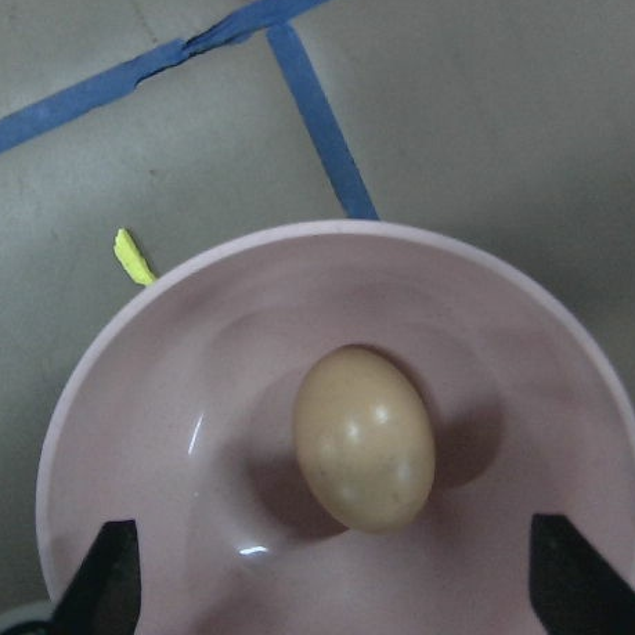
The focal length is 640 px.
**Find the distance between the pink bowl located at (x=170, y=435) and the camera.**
8.1 inches

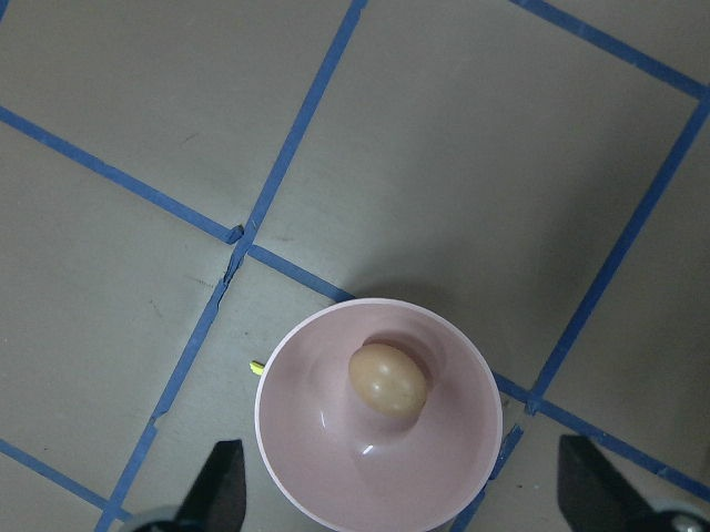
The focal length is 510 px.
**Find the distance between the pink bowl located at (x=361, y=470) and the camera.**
14.2 inches

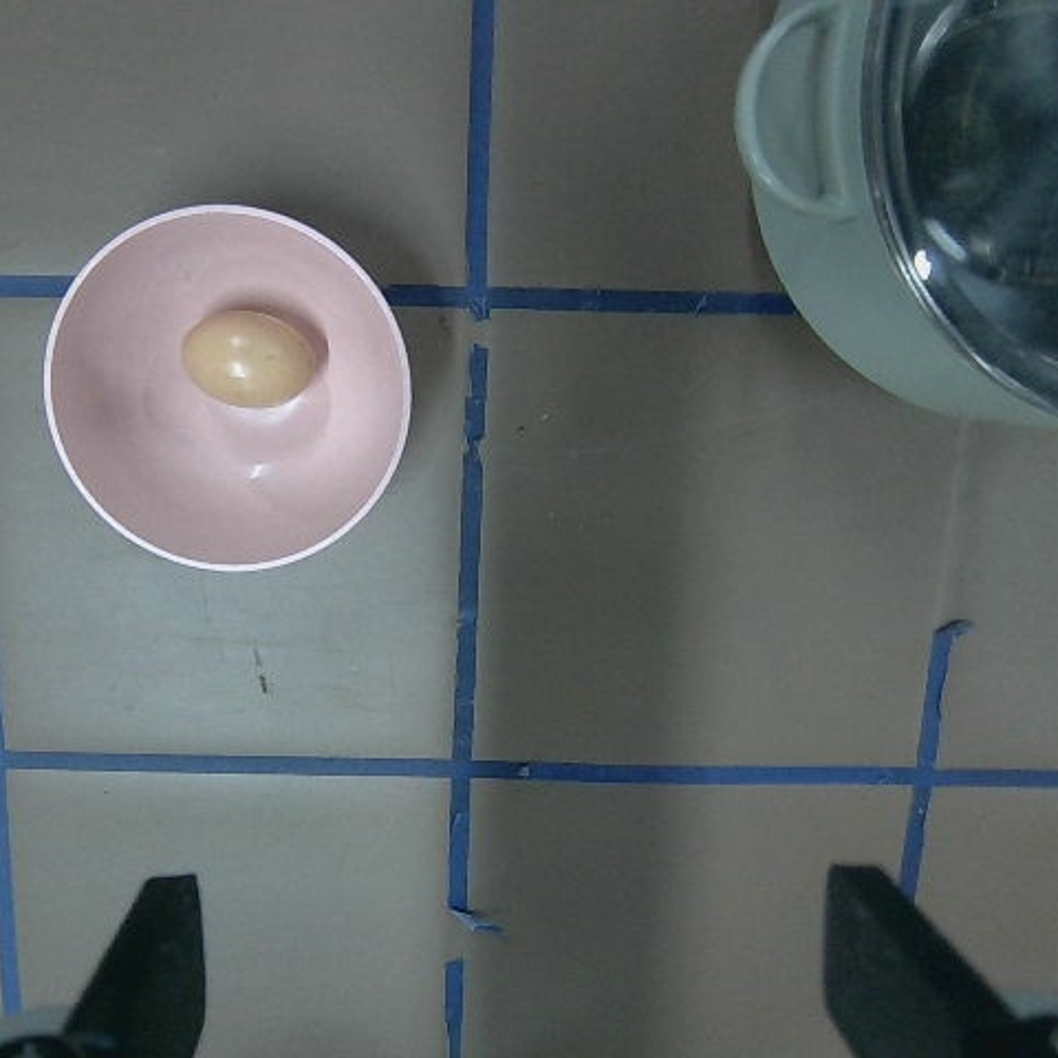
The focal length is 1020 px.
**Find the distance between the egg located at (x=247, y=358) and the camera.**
17.6 inches

